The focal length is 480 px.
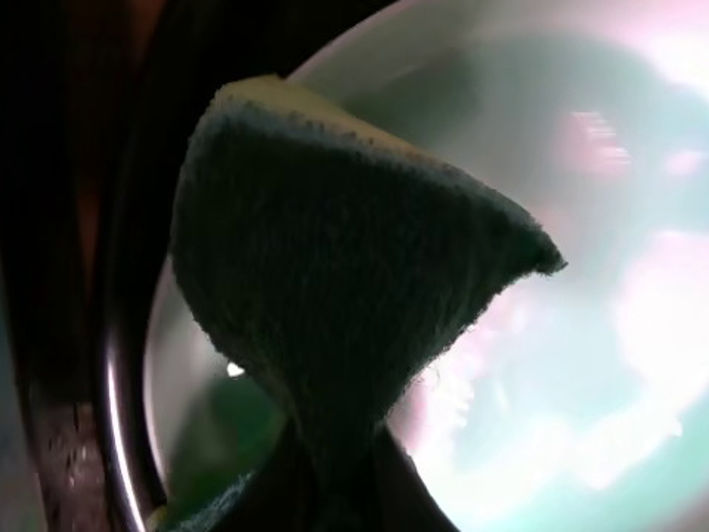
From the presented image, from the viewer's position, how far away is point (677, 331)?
0.138 metres

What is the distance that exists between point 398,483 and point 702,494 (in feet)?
0.458

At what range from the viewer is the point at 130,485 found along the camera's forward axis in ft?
0.406

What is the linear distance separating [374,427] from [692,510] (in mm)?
133

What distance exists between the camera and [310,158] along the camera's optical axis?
79mm

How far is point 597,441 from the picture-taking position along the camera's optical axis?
0.146 meters

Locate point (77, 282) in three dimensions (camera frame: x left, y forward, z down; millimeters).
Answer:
(66, 111, 4)

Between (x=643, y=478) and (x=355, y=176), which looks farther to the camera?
(x=643, y=478)

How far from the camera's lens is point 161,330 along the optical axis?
0.379 feet

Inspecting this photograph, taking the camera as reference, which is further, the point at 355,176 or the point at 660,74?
the point at 660,74

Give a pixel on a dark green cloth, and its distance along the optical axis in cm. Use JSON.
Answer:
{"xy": [333, 281], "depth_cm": 7.9}

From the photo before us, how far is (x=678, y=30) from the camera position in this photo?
0.109 metres

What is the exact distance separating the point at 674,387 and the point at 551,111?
91mm

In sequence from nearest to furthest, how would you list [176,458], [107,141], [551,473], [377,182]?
[377,182]
[107,141]
[176,458]
[551,473]

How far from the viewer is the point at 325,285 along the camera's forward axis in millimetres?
79

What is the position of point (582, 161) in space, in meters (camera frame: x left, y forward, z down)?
(-0.056, 0.120, -0.026)

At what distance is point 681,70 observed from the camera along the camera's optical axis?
11.4cm

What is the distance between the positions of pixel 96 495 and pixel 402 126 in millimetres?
129
